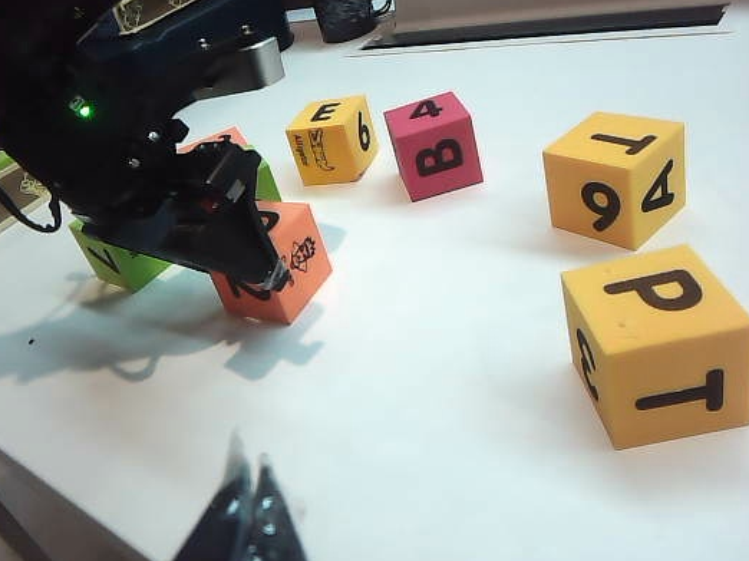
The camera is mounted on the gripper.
| the green block at 121,267 horizontal side vs hand | left |
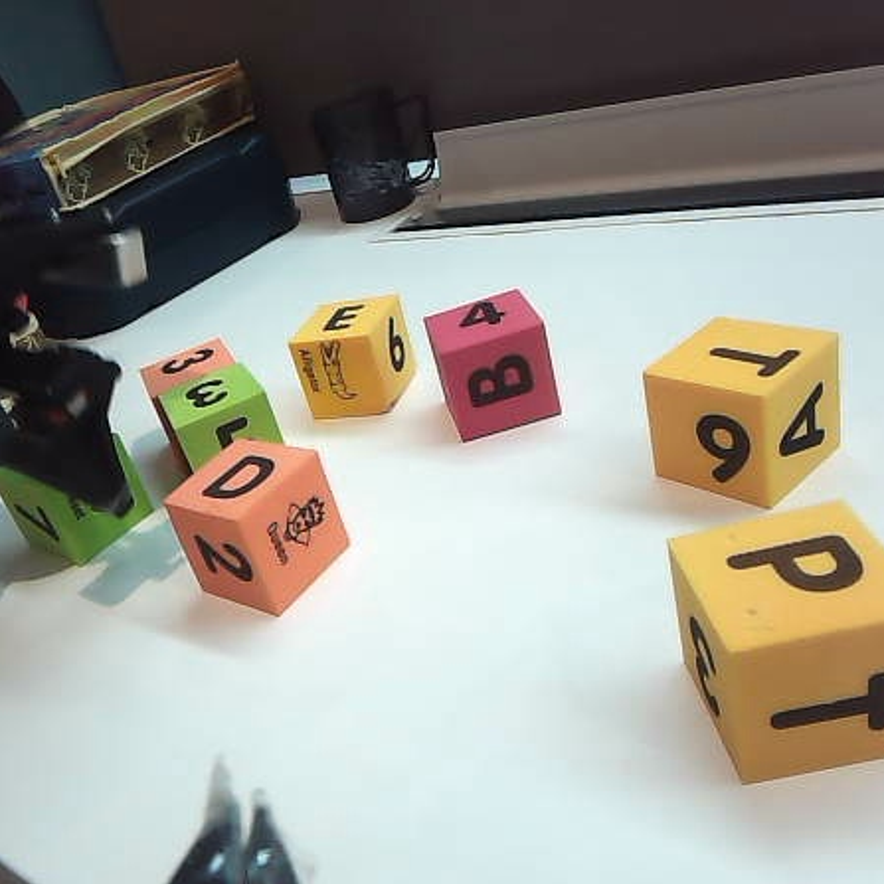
| the green block at 216,410 horizontal side vs hand | left |
